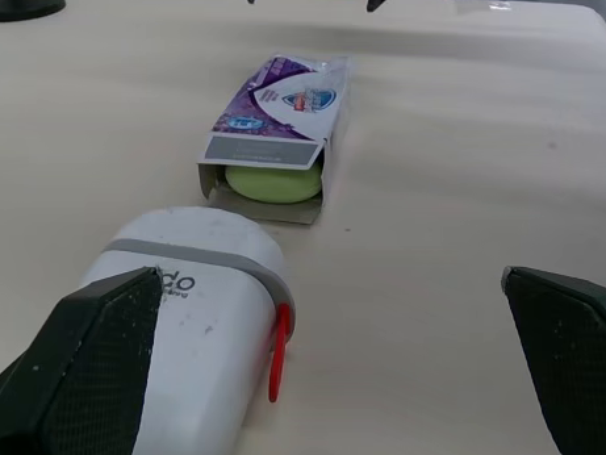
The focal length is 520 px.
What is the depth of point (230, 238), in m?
0.189
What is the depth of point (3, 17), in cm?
53.8
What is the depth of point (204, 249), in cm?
18.3
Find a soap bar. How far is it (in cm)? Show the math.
Position in the image: (260, 184)
Edges: (230, 185), (320, 183)
Size in the image = sqrt((320 - 230)^2 + (185 - 183)^2) = 90 px
True size: about 4.6 cm
Depth = focal length * true size / size in the image = 520 * 4.6 / 90 = 26.6 cm
